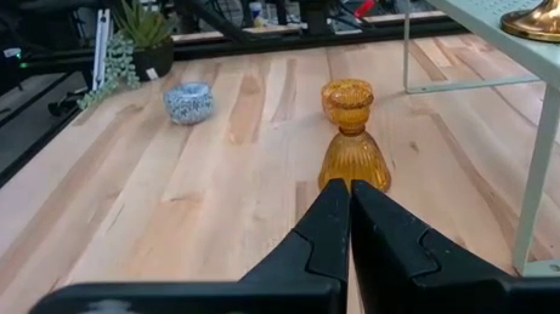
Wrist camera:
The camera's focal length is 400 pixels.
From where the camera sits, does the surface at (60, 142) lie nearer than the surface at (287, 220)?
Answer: No.
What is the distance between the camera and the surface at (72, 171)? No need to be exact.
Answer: Approximately 19 inches.
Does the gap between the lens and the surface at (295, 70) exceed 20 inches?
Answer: Yes.
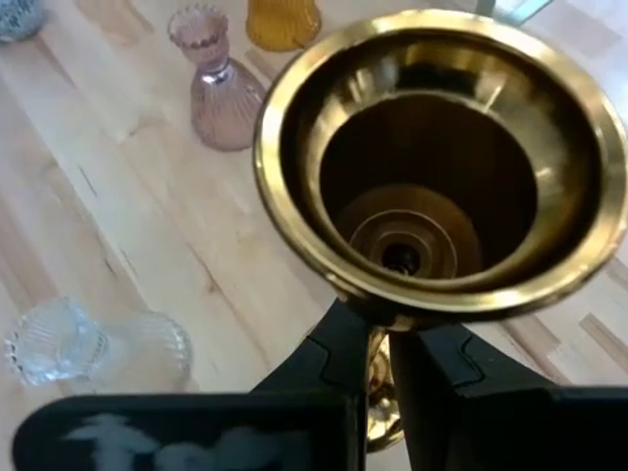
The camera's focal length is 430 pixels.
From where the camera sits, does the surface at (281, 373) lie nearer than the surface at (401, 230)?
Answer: Yes.
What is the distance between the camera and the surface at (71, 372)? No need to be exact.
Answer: Approximately 8 inches.
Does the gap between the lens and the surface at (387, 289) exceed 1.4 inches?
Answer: Yes.
